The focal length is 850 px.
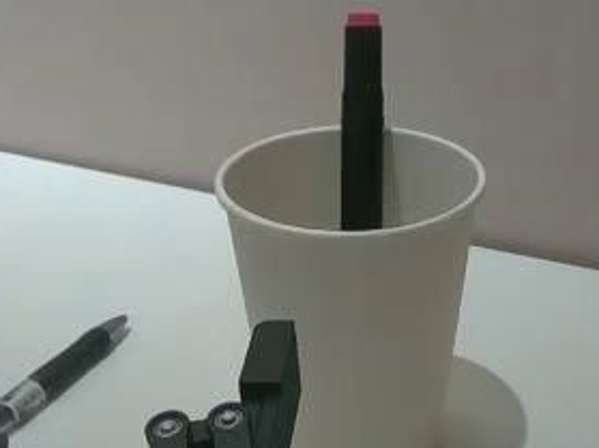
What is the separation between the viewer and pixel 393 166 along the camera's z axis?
31.2 centimetres

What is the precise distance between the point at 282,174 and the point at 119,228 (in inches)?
8.48

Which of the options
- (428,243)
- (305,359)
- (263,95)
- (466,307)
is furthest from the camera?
(263,95)

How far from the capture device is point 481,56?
16.21 inches

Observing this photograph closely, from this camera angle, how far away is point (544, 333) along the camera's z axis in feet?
1.257

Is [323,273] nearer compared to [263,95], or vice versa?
[323,273]

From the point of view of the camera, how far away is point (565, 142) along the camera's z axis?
41.0 centimetres

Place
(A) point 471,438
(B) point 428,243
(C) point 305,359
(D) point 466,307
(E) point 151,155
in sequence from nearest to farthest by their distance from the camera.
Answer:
(B) point 428,243, (C) point 305,359, (A) point 471,438, (D) point 466,307, (E) point 151,155

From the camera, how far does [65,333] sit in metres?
0.407

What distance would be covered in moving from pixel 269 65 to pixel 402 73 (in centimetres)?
8.1

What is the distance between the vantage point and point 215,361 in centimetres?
38.0

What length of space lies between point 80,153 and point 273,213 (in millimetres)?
307

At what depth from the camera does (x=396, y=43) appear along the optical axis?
43.2cm

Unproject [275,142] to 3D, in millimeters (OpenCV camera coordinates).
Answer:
(-8, -29, 305)

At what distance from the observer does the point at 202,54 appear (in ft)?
1.630

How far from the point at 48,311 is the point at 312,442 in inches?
7.29

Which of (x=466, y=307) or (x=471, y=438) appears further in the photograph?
(x=466, y=307)

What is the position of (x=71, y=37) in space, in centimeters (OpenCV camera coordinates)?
(-13.9, -11.6, 54.0)

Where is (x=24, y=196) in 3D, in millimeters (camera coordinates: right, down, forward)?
(-166, -18, 546)

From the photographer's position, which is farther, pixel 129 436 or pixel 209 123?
pixel 209 123

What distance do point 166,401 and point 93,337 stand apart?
51 millimetres

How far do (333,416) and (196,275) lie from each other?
0.602 feet

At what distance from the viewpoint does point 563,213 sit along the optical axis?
1.403 feet
